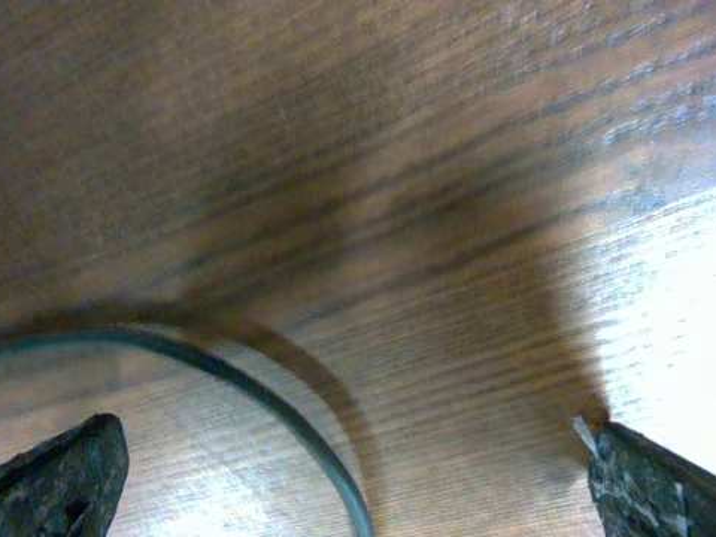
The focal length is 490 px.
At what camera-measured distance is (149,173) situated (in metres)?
0.096

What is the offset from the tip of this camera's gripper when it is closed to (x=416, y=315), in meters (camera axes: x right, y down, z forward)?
(0.011, -0.025, 0.000)

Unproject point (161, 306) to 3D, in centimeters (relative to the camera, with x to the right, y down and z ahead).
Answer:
(-4.2, 0.8, 10.4)

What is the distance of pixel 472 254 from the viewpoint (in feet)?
0.293

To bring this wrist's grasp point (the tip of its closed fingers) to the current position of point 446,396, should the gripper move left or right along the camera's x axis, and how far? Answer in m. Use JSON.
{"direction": "right", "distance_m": 0.017}

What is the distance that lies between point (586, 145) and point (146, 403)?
0.107m

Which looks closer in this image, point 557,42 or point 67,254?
point 557,42

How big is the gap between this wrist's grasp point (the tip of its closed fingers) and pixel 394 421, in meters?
0.011

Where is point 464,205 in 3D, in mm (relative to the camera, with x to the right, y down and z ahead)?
(19, -11, 87)

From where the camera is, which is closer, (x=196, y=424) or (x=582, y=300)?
(x=582, y=300)

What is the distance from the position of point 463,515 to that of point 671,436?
0.046 metres

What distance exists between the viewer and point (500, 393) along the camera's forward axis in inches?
3.81

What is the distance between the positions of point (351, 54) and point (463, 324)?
0.053 metres

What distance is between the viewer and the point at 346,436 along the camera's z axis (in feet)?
0.349

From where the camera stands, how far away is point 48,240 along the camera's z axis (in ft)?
0.342

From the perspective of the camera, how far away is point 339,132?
8.7 cm

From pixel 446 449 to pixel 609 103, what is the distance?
0.241 feet

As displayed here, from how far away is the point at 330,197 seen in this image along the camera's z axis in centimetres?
9.1

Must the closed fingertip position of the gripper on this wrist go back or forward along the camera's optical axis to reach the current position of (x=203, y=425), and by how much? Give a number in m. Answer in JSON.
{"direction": "forward", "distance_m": 0.017}

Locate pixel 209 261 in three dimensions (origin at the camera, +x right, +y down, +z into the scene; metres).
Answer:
(-0.030, -0.001, 0.099)

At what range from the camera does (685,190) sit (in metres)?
0.080

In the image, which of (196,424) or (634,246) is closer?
(634,246)

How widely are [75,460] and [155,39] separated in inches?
2.92

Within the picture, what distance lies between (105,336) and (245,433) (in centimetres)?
3.8

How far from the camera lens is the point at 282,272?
0.097 metres
